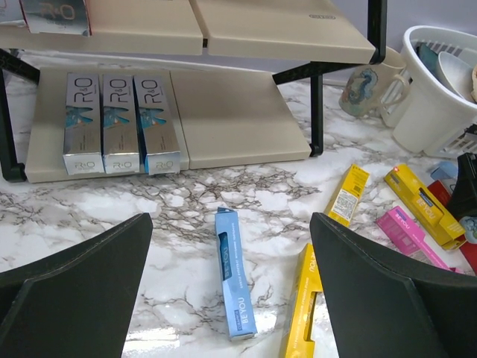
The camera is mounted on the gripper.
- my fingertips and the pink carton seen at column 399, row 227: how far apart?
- 427 mm
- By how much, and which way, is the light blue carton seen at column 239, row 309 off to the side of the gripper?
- Right by 5 mm
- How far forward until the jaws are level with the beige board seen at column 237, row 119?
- 368 mm
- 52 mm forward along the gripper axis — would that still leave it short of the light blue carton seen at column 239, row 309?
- Nope
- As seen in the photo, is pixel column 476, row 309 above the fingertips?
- Nope
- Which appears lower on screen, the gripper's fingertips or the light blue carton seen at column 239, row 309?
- The light blue carton seen at column 239, row 309
